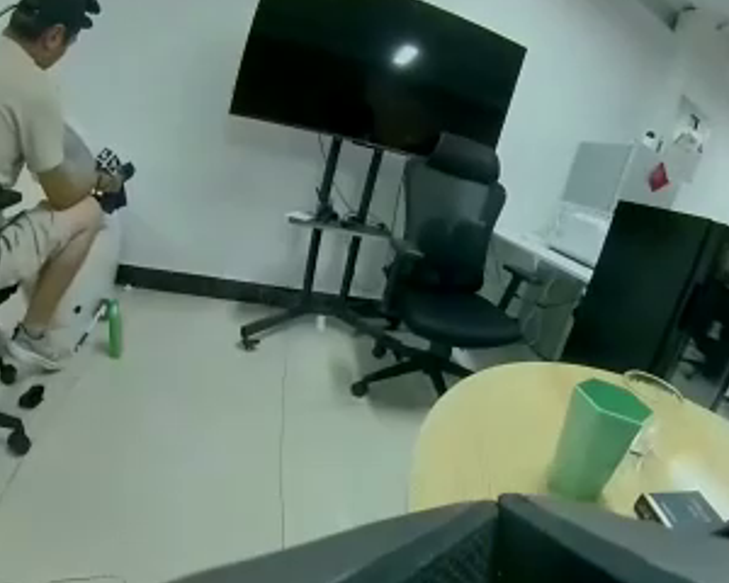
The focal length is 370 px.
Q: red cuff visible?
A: no
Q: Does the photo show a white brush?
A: no
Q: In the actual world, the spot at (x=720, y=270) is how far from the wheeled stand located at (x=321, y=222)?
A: About 2.09m, straight-line.
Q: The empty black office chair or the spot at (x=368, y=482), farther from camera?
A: The farther one is the empty black office chair.
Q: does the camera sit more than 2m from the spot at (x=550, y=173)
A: yes
